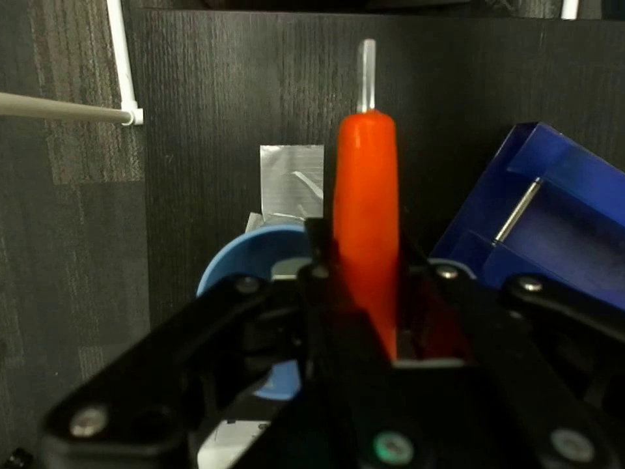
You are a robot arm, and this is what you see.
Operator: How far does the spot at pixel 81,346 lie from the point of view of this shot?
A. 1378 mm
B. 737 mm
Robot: A
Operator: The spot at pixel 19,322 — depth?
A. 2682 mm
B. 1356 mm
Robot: B
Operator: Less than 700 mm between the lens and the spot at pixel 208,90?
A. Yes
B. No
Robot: A
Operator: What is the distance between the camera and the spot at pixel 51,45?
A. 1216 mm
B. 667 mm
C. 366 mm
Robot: A
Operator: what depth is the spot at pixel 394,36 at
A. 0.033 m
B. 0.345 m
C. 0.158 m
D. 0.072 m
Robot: B
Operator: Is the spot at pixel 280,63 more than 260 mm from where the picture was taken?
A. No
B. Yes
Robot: B
